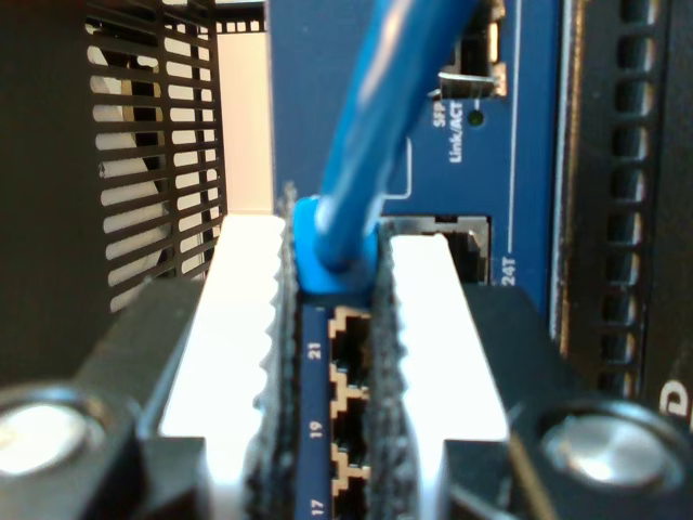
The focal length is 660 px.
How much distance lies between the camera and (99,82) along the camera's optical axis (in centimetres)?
35.7

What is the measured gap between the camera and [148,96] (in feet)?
1.363

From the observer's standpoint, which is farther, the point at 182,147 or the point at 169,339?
the point at 182,147

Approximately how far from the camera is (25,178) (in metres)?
0.296

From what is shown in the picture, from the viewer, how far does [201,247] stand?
1.685 feet

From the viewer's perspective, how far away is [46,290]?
313 millimetres

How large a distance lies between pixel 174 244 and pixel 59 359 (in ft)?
0.496

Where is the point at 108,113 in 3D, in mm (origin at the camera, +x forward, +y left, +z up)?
(366, 135, 80)

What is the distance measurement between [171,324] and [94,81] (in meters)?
0.308

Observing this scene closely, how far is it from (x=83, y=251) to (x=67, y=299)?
0.089ft

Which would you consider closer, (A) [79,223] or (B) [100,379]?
(B) [100,379]

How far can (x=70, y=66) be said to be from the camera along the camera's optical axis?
33.0 cm

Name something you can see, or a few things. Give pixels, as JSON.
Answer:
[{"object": "glossy blue cable", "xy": [375, 131]}]

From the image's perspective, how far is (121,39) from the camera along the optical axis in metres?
0.391

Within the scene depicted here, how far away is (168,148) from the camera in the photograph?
0.446 metres

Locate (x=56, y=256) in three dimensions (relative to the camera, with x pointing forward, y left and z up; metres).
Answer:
(0.320, 0.143, 0.001)

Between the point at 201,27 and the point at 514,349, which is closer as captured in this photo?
the point at 514,349
